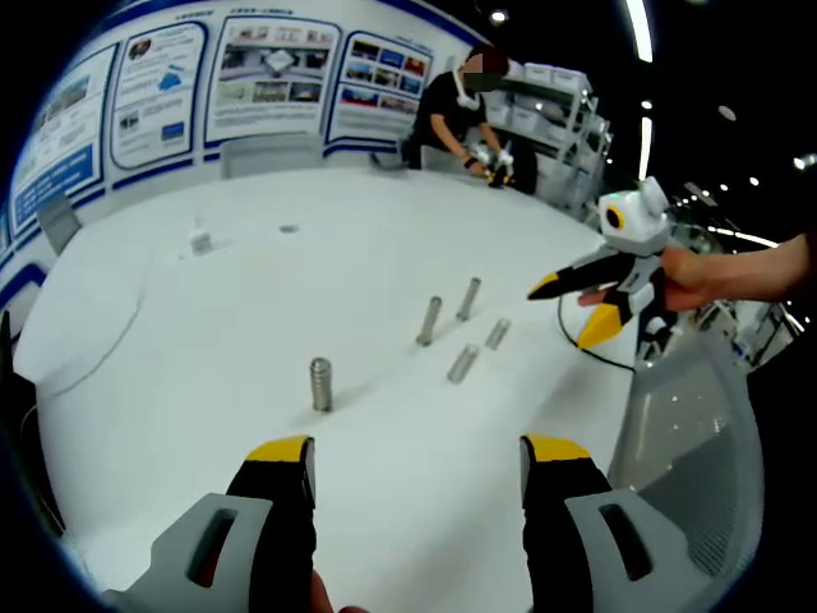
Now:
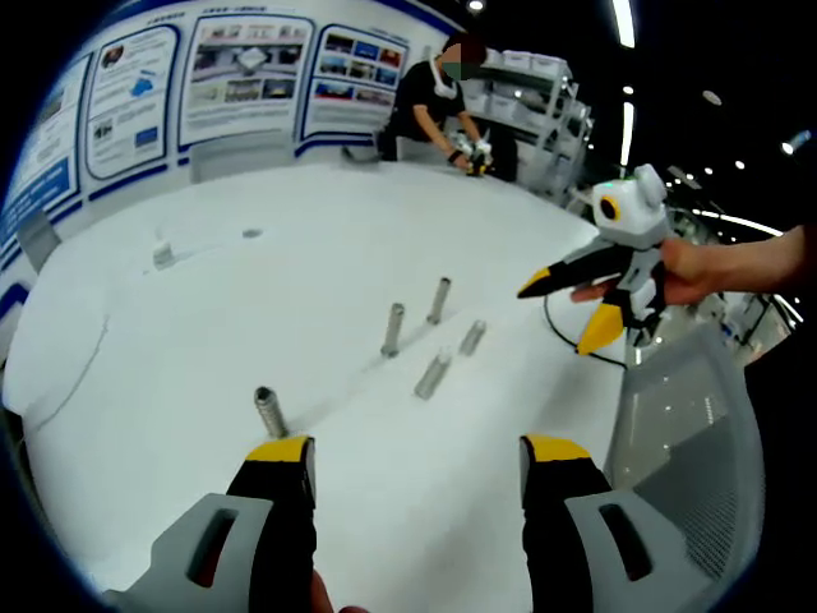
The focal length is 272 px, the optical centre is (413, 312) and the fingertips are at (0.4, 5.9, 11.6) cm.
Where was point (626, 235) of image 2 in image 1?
[629, 243]
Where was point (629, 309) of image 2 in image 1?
[628, 310]
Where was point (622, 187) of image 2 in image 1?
[626, 197]
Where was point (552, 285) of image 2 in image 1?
[560, 288]
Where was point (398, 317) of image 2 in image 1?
[436, 308]
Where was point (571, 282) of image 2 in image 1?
[578, 287]
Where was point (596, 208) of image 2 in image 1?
[603, 218]
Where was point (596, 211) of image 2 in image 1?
[603, 220]
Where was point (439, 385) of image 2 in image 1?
[468, 373]
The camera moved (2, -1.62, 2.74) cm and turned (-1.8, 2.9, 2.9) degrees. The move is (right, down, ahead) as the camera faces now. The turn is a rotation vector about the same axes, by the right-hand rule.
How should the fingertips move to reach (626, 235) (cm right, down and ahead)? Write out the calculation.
Match in image 1: (629, 243)
Lens distortion: too large to triangulate
Estimated depth: about 19.3 cm
Right of the camera: about 20.3 cm
Down from the camera: about -7.4 cm
Offset = (right, down, depth) - fingertips = (20.3, -7.4, 19.3) - (0.4, 5.9, 11.6) = (19.9, -13.3, 7.7) cm
Between the fingers? no
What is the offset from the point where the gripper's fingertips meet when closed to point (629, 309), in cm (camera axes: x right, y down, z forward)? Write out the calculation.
Match in image 1: (628, 310)
Lens distortion: too large to triangulate
Estimated depth: about 16.7 cm
Right of the camera: about 17.4 cm
Down from the camera: about -0.2 cm
Offset = (right, down, depth) - fingertips = (17.4, -0.2, 16.7) - (0.4, 5.9, 11.6) = (17.0, -6.1, 5.1) cm
Between the fingers? no
